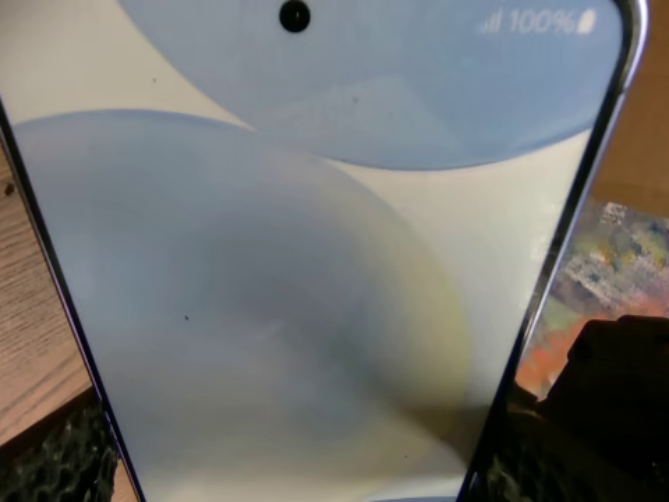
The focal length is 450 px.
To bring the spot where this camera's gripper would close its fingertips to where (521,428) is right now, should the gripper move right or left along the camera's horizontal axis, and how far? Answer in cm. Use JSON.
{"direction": "right", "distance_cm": 3.9}

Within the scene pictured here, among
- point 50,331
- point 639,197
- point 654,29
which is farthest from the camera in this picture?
point 639,197

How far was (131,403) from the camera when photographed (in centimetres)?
8.1

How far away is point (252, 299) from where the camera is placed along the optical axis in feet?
0.23

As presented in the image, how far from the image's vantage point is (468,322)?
7.3 centimetres

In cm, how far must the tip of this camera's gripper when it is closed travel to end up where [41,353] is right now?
17.9

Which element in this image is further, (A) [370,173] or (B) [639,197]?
(B) [639,197]

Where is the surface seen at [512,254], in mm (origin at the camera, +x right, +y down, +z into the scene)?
(26, 1, 67)

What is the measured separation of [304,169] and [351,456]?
0.06 m

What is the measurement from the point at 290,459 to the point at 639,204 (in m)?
0.88

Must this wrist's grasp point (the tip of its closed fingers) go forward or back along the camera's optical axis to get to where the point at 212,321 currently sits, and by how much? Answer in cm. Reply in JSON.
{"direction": "back", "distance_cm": 2.2}

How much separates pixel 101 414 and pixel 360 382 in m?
0.05

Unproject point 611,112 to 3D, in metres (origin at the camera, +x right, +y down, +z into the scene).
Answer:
(0.035, -0.017, 0.059)

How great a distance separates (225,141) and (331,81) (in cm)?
1.6

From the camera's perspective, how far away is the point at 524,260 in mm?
68

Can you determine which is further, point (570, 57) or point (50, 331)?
point (50, 331)

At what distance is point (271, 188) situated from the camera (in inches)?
2.45

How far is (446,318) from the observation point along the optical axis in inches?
2.86

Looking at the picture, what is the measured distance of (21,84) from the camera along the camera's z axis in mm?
56

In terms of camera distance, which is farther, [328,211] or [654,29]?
[654,29]

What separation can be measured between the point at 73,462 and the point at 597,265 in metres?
1.00

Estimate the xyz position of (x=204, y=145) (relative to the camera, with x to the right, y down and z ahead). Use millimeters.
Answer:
(-18, -14, 60)

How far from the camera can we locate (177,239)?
0.217 ft

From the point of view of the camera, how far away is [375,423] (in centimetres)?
8.4

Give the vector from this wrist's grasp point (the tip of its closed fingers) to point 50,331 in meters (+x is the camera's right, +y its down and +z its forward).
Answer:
(-0.131, 0.005, 0.115)

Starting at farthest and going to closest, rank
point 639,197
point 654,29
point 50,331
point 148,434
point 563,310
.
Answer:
1. point 563,310
2. point 639,197
3. point 654,29
4. point 50,331
5. point 148,434

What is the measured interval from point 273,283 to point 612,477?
54 mm
